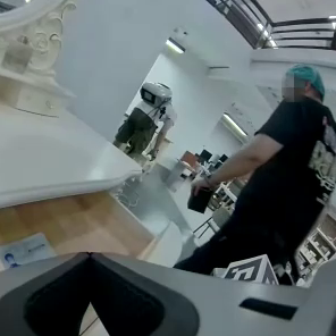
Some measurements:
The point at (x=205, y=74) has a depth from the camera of 3727 mm.
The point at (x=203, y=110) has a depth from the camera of 4080 mm.
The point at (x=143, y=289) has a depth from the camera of 67 mm.
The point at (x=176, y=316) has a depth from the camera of 53 mm.
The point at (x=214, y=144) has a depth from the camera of 5295 mm.
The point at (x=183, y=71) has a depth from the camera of 3475 mm.
